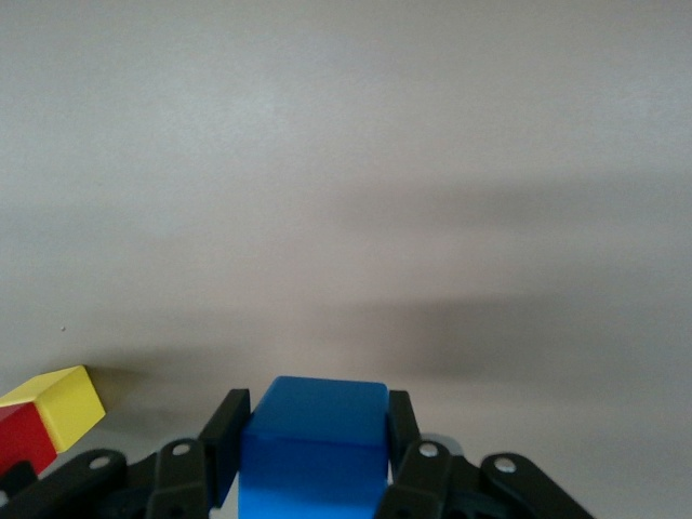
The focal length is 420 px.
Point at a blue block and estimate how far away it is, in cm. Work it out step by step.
Pixel: (314, 443)
Edges: (241, 447), (387, 447)
Span in pixels = 387 - 241 = 146 px
Actual span ≈ 4.6 cm
Depth = focal length × actual span / span in pixels = 420 × 4.6 / 146 = 13.2 cm
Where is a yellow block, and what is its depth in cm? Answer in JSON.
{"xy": [64, 406], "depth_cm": 32.5}
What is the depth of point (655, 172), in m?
0.269
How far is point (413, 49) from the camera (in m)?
0.265
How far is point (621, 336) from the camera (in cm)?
29.8
